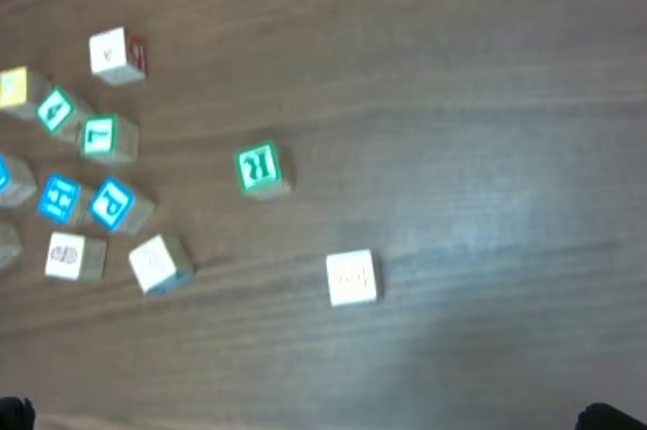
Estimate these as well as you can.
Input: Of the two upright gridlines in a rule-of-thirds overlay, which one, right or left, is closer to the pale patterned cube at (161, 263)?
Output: Left.
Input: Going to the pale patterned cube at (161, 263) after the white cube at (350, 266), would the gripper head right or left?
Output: Left.
